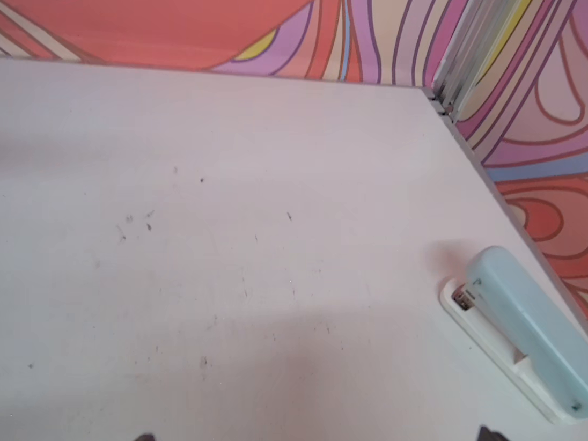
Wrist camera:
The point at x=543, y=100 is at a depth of 36.2 centimetres.
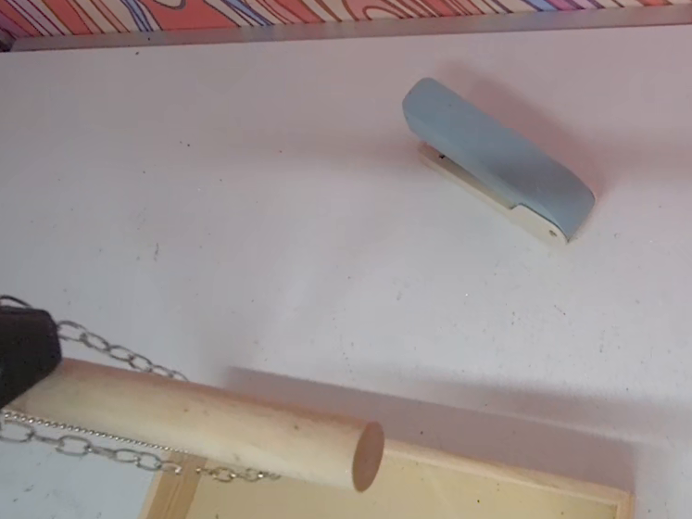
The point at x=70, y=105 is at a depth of 72.6 centimetres.
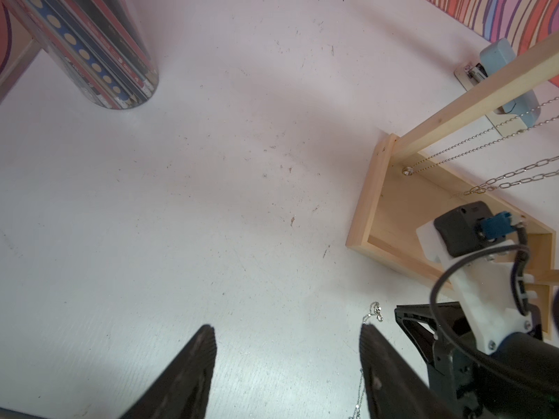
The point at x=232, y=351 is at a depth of 25.2 centimetres.
